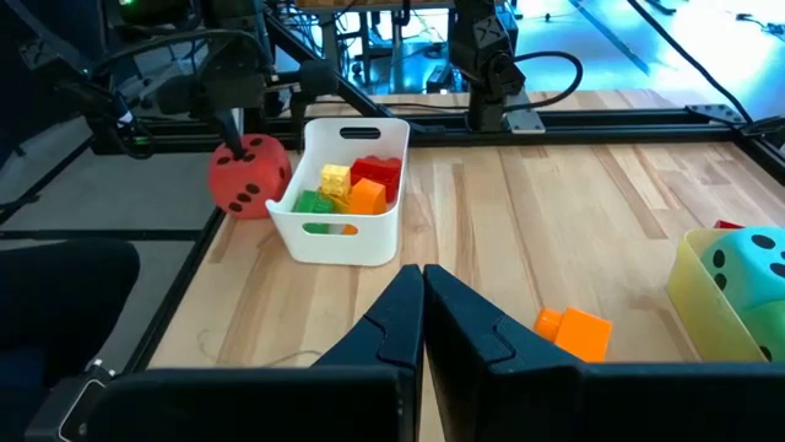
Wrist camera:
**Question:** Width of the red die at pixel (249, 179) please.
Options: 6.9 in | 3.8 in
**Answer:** 3.8 in

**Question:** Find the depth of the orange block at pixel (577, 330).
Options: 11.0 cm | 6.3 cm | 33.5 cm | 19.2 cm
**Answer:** 33.5 cm

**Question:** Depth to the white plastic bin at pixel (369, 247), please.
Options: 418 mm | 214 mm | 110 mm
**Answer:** 418 mm

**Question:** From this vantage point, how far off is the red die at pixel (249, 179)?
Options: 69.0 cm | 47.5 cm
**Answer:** 47.5 cm

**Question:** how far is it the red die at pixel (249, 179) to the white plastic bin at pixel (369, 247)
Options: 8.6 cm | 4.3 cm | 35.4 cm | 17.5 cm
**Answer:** 17.5 cm

